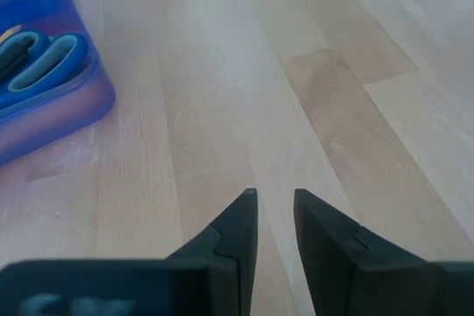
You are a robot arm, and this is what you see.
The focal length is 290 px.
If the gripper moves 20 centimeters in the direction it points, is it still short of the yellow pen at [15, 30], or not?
no
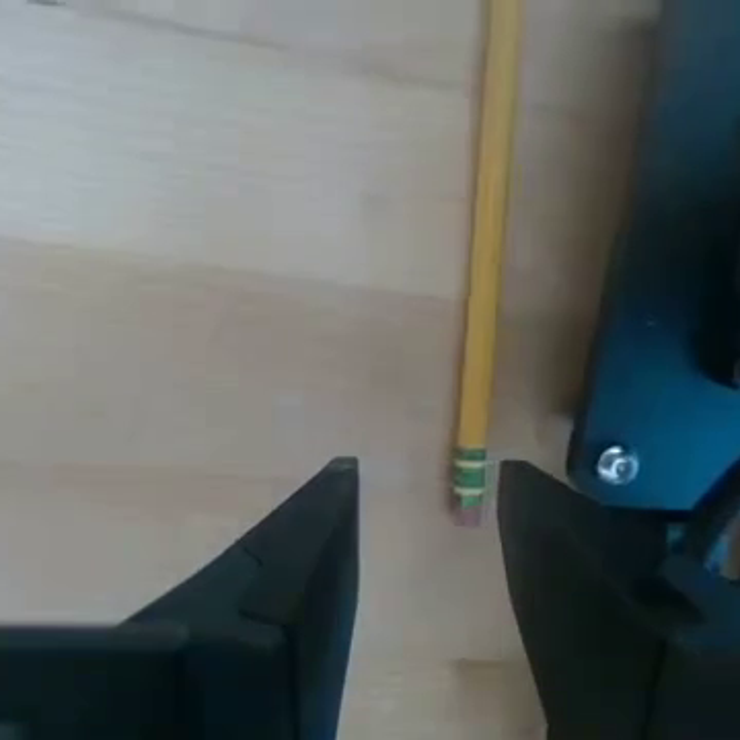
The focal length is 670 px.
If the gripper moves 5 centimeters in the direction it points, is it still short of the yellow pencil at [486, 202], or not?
yes
